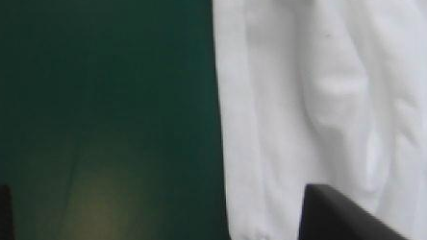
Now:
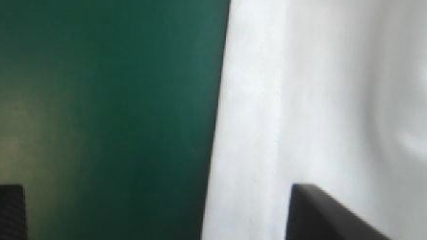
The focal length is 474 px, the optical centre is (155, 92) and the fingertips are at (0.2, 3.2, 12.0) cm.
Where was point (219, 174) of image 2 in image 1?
[229, 158]
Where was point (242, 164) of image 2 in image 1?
[241, 152]
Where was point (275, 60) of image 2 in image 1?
[247, 91]
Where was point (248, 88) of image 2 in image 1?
[235, 108]
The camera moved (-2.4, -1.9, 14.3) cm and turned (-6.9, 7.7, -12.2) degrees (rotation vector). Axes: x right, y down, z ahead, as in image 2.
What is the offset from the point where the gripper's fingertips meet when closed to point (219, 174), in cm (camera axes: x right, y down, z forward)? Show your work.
Same point in image 1: (229, 158)
Lens distortion: small
Corrected for the turn = (229, 158) rotated by (6.9, -7.7, 12.2) degrees = (155, 108)
Parallax in y = 108 − 174 = -66 px
Pixels from centre = 108 − 92 = 16 px
Depth = (focal length × move down − pixels from centre × move ahead) / parallax = (474 × (-1.9) − 16 × 14.3) / (-66) = (-900.6 − 228.8) / (-66) = -1129.4 / (-66) = 17.1 cm
Right of the camera = (x − centre x) × depth / focal length = (219 − 155) × 17.1 / 474 = 2.3 cm
Down from the camera = (y − centre y) × depth / focal length = (174 − 92) × 17.1 / 474 = 3.0 cm
Offset = (right, down, depth) − fingertips = (2.3, 3.0, 17.1) − (0.2, 3.2, 12.0) = (2.1, -0.2, 5.1) cm
Would closing now pinch that exact spot? no
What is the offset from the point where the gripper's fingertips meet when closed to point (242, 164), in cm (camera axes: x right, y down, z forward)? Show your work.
Same point in image 1: (241, 152)
Lens distortion: small
Corrected for the turn = (241, 152) rotated by (6.9, -7.7, 12.2) degrees = (168, 104)
Parallax in x = 168 − 242 = -74 px
Pixels from centre = 168 − 155 = 13 px
Depth = (focal length × move right − pixels from centre × move ahead) / parallax = (474 × (-2.4) − 13 × 14.3) / (-74) = (-1137.6 − 185.9) / (-74) = -1323.5 / (-74) = 17.9 cm
Right of the camera = (x − centre x) × depth / focal length = (242 − 155) × 17.9 / 474 = 3.3 cm
Down from the camera = (y − centre y) × depth / focal length = (164 − 92) × 17.9 / 474 = 2.7 cm
Offset = (right, down, depth) − fingertips = (3.3, 2.7, 17.9) − (0.2, 3.2, 12.0) = (3.1, -0.5, 5.9) cm
Would closing now pinch that exact spot? no
